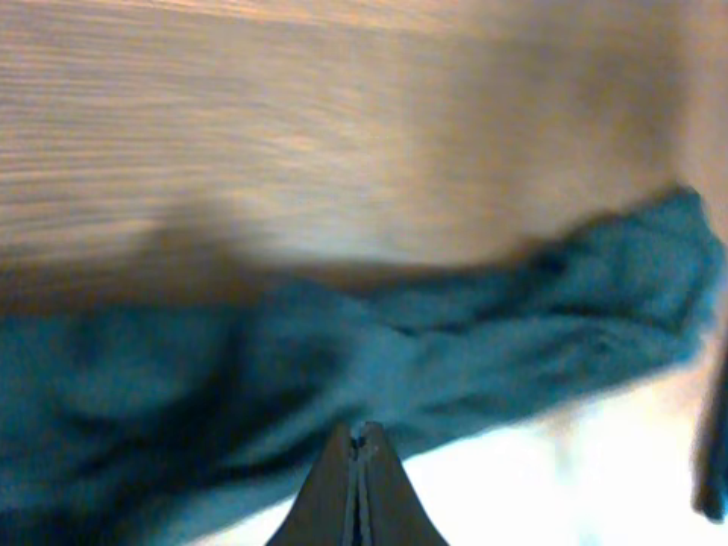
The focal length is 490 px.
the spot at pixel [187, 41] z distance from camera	8.1 in
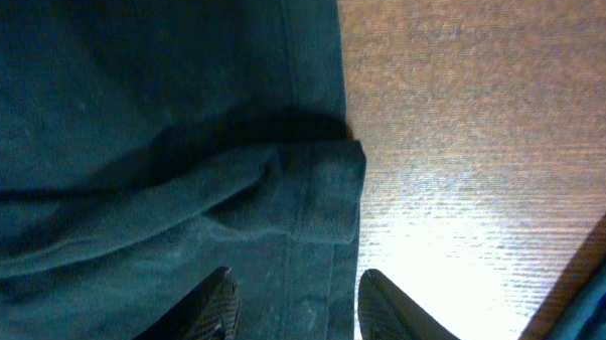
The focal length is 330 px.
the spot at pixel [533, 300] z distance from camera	6.6 in
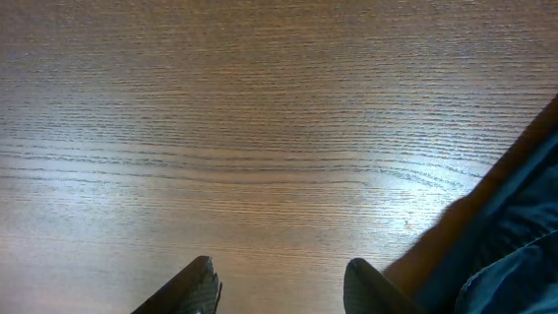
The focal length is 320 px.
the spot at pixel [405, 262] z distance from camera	10.0 in
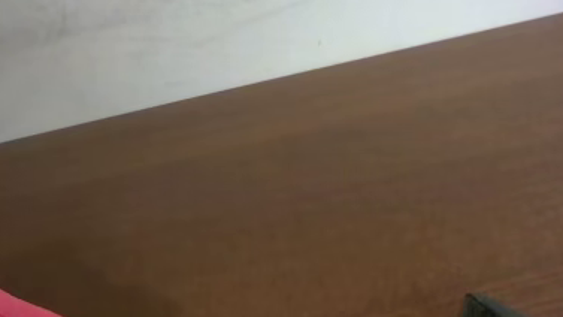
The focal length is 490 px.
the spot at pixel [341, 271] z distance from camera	13.2 in
